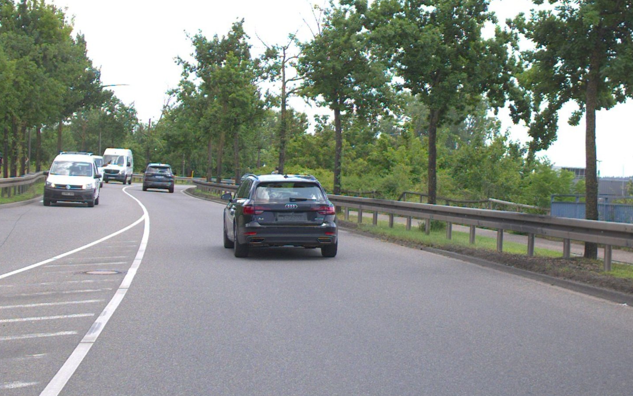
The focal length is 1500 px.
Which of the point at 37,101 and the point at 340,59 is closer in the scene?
the point at 340,59

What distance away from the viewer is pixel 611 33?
23104mm

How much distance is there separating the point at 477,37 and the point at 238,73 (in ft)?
117

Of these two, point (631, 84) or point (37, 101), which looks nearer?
point (631, 84)

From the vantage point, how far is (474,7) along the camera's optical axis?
35593 millimetres

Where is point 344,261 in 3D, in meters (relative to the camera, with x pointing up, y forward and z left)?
(-1.07, 25.56, -0.48)

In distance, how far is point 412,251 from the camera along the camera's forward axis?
93.8 ft

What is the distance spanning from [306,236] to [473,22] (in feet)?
41.1

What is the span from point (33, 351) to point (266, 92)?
59.4 meters

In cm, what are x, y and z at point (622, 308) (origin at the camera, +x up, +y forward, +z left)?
(-126, 1741, -352)

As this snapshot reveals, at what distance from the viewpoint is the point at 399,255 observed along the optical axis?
1084 inches

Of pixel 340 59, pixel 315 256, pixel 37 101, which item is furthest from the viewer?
pixel 37 101

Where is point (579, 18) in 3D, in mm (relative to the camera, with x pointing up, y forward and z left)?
(2715, 22986, -3997)

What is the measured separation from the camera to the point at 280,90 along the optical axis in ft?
235

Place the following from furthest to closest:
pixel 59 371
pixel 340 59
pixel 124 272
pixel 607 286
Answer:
pixel 340 59, pixel 124 272, pixel 607 286, pixel 59 371

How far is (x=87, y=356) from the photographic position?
491 inches

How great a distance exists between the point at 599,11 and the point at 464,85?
13.6 m

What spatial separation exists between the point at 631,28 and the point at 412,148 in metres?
43.6

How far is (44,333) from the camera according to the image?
14.1 m

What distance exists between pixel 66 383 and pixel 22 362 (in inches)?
43.8

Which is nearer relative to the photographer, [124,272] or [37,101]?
[124,272]

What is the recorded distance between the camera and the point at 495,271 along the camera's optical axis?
925 inches

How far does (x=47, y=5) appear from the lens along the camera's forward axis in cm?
6899
